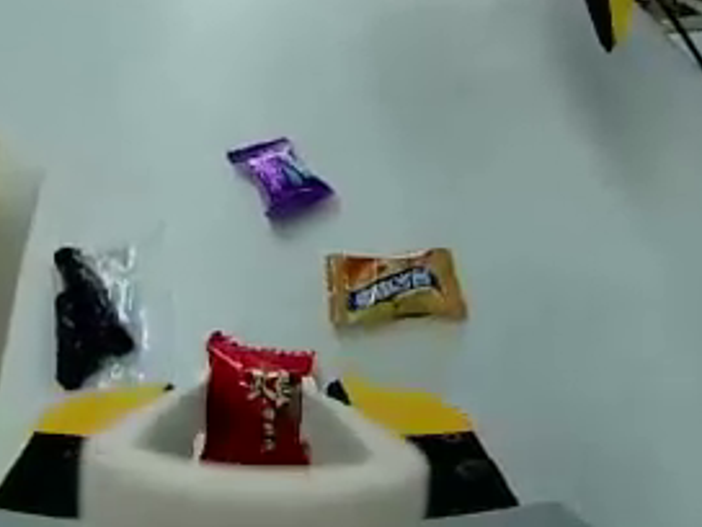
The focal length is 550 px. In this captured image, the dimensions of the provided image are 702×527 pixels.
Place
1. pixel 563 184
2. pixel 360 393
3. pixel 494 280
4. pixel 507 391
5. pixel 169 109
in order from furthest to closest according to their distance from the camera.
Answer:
pixel 169 109, pixel 563 184, pixel 494 280, pixel 507 391, pixel 360 393

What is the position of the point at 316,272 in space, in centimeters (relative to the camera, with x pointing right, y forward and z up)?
(-1.2, 18.9, -0.3)

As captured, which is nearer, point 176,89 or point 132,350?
point 132,350

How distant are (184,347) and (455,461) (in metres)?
0.11

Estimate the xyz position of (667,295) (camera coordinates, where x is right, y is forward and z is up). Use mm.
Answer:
(121, 183, -19)

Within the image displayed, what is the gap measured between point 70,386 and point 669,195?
0.24 m

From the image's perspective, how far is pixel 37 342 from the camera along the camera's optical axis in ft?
0.54

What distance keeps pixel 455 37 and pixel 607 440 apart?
216 millimetres

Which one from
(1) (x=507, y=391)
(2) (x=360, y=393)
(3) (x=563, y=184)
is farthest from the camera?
(3) (x=563, y=184)

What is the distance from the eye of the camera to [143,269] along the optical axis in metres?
0.18

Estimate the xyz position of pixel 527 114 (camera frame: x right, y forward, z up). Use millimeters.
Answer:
(84, 239, 65)

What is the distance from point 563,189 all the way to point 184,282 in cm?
15.2

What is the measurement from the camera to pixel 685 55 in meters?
0.28

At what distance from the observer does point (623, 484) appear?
0.14m

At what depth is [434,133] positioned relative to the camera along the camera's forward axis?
0.23 meters

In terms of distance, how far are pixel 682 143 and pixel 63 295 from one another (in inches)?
10.93

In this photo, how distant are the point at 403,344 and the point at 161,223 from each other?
0.330 ft

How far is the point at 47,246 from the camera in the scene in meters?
0.19

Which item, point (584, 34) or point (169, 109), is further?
point (584, 34)

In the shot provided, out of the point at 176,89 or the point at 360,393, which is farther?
the point at 176,89

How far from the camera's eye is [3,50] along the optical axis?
0.27 meters

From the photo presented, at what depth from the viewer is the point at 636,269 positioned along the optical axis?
19.0cm

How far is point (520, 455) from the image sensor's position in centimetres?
15.3
